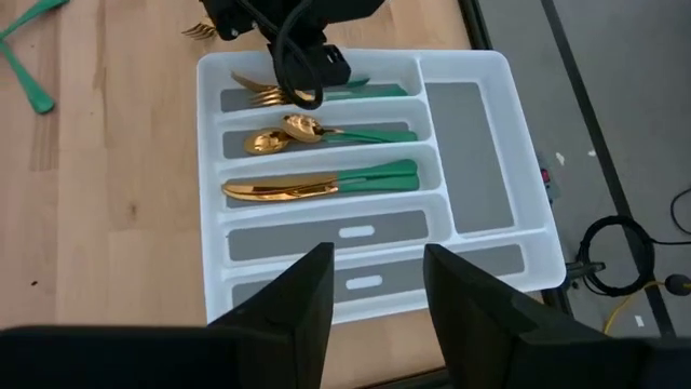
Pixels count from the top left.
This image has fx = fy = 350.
how much distance between gripper fingers and the smooth green handle at [406, 183]
Use mm. Digits only. 323
how much distance between gripper fingers and the slim handle at [370, 136]
Use mm. Digits only. 340
how much distance between gripper fingers and the white tray at [476, 210]
Use mm. Digits only. 364
